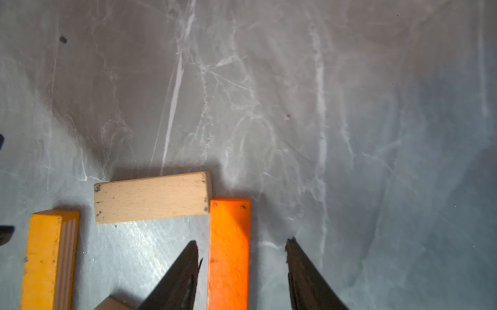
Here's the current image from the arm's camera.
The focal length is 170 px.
(1) How far is the pale wood block at column 171, row 196 in front of your fingers, counting only the gripper's forward direction in cm?
Solution: 4.2 centimetres
(2) How far is the bright orange block at column 52, row 234 in front of your fingers, counting only the gripper's forward direction in cm?
Solution: 3.1 centimetres
(3) Which way, and how far, should the hand shift sideways to be centered on the pale wood block at column 171, row 196 in cm?
Solution: Left 5.6 centimetres
(4) Which way is the bright orange block at column 52, row 234, left or right of the gripper jaws?
Solution: Left
